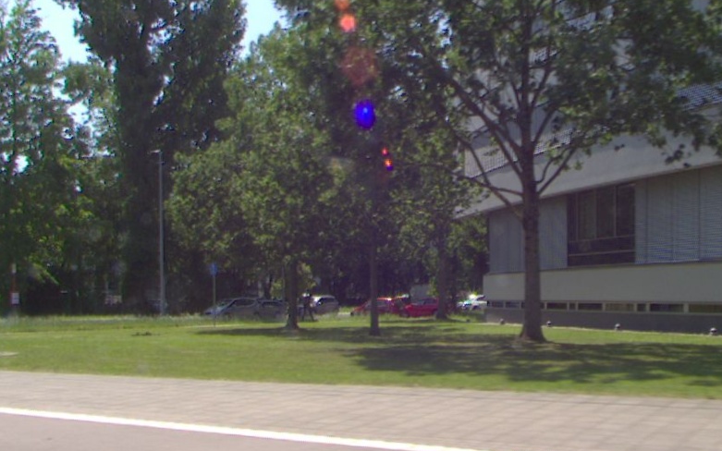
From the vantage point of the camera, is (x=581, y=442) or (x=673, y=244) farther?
(x=673, y=244)

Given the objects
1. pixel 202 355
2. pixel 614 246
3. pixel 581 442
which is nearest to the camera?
pixel 581 442

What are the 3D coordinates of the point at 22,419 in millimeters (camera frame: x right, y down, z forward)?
(-3589, 1995, 9793)

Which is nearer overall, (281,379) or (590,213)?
(281,379)

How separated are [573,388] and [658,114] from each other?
10.1 metres

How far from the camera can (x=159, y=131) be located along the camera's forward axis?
65.5 meters

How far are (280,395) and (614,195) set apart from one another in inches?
858

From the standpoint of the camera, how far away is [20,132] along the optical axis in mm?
60447

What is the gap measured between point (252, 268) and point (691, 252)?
1831 cm

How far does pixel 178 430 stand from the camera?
8.60m

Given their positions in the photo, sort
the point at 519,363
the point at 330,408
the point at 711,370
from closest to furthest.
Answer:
the point at 330,408 < the point at 711,370 < the point at 519,363

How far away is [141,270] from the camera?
218 ft

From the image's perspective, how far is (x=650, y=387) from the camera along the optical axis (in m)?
10.6

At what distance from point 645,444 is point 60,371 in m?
10.7

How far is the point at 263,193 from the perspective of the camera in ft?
103

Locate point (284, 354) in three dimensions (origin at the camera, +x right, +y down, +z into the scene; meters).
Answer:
(-1.41, 2.31, 16.84)

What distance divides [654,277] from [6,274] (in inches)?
1748

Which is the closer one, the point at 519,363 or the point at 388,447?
the point at 388,447

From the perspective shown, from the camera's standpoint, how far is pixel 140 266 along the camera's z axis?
6686 cm

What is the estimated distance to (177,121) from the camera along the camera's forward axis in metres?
65.7

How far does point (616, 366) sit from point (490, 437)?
6.36 m

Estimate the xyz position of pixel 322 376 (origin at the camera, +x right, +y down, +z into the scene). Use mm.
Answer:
(-547, 2095, 12994)

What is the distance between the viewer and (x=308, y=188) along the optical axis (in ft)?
82.7
